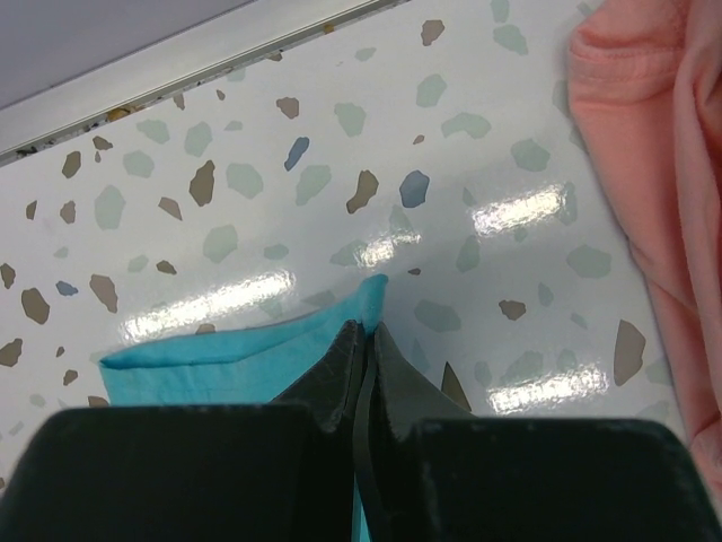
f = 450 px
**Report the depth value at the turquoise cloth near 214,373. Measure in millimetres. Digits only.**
210

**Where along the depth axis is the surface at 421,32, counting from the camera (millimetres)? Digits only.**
181

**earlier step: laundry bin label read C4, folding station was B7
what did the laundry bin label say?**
it said C4

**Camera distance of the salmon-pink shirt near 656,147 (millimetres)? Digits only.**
164

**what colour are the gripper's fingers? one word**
black

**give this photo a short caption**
gripper pinching fabric on a speckled table

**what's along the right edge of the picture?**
it's a piece of soft, folded fabric, maybe a garment.

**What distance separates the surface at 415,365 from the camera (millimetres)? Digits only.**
198

